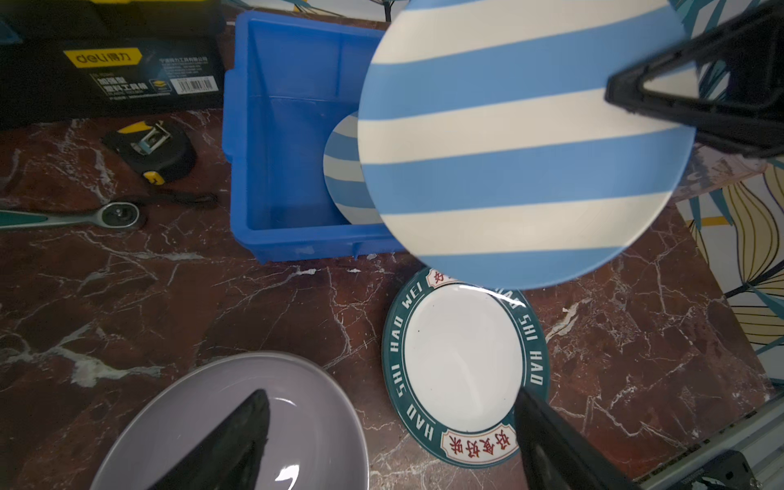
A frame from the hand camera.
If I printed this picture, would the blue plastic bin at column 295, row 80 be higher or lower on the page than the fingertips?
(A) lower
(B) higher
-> B
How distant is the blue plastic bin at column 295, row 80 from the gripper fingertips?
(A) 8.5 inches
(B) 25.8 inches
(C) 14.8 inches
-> C
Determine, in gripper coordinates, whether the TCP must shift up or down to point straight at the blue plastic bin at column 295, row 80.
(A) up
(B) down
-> A
